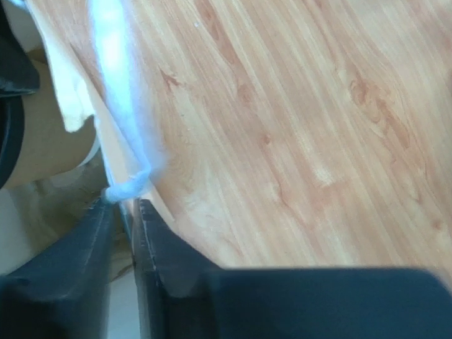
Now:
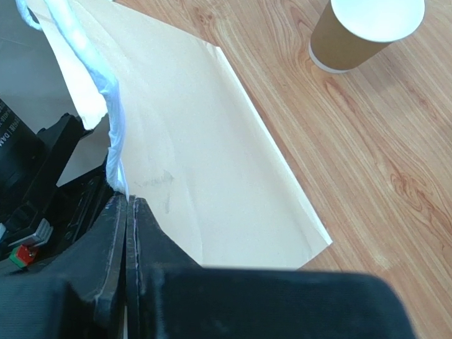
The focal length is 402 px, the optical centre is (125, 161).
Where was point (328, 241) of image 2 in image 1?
[270, 157]
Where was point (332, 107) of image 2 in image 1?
[294, 1]
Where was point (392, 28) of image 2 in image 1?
out of view
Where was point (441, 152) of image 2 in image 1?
[416, 53]
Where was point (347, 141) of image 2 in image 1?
[306, 43]
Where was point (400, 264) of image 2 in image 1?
[344, 180]
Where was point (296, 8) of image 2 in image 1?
out of view
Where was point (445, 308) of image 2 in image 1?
[383, 223]
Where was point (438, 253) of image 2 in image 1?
[387, 168]
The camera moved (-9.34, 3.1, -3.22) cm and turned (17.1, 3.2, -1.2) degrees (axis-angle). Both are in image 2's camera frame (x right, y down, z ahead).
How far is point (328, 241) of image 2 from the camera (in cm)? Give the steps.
Match in image 1: (270, 157)
Lens distortion: small
Corrected for the turn = (270, 157) rotated by (-17.1, -3.2, 1.2) degrees = (249, 282)
Shift in x = 249 − 328 = -79 px
Pixels from centre = 249 − 125 = 124 px
Depth = (focal length × move right − pixels from centre × move ahead) / shift = (402 × (-9.34) − 124 × (-3.22)) / (-79) = (-3754.68 − (-399.28)) / (-79) = -3355.4 / (-79) = 42.5 cm
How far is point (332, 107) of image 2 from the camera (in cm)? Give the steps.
Match in image 1: (294, 1)
Lens distortion: small
Corrected for the turn = (294, 1) rotated by (-17.1, -3.2, 1.2) degrees = (260, 133)
Shift in x = 260 − 332 = -72 px
Pixels from centre = 260 − 125 = 135 px
Depth = (focal length × move right − pixels from centre × move ahead) / shift = (402 × (-9.34) − 135 × (-3.22)) / (-72) = (-3754.68 − (-434.7)) / (-72) = -3319.98 / (-72) = 46.1 cm
